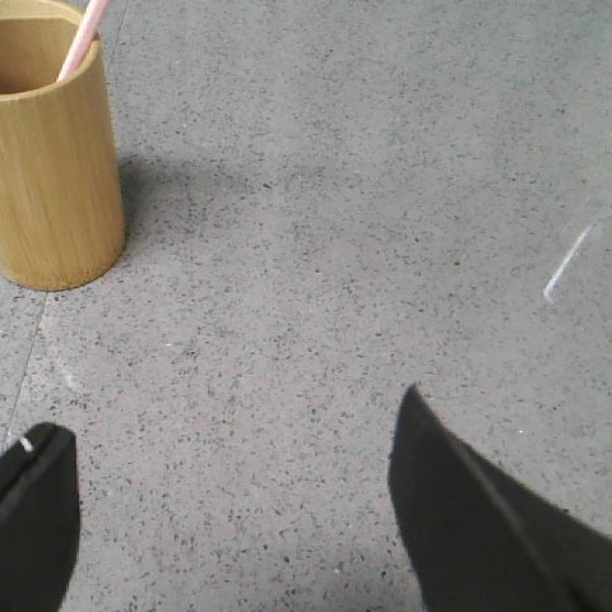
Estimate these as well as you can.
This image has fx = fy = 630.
### Give the fingertip-relative position of the pink-white chopstick seen at (x=87, y=35), gripper frame. In cm, please. No need to be exact. Say it as you would aloud.
Left six centimetres, up eight centimetres, forward twenty centimetres.

### Going 10 centimetres along the direction the fingers point: short of the cup seen at (x=27, y=139) still? True or false?
True.

### Is the cup seen at (x=27, y=139) located on the left relative to the gripper in this image? True or false?
True.

